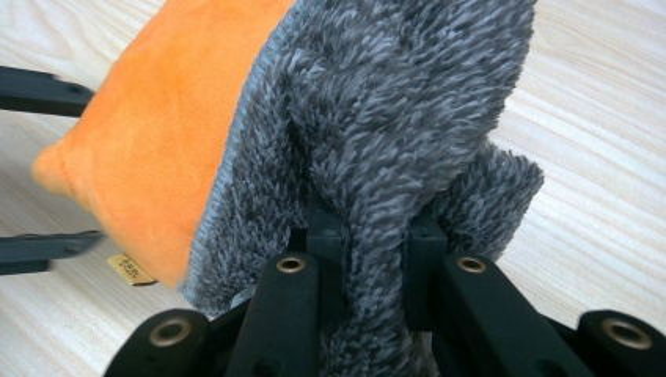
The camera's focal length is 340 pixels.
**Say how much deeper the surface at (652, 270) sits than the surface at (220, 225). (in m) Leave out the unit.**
0.087

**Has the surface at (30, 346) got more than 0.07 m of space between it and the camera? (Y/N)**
Y.

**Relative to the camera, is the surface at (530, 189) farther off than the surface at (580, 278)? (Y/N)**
N.

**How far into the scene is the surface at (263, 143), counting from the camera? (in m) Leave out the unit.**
0.086

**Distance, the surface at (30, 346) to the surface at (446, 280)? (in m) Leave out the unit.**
0.222

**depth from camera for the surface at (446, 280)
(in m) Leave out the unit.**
0.069

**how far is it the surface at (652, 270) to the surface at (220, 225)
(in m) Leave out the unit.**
0.221

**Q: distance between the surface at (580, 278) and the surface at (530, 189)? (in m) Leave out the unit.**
0.134

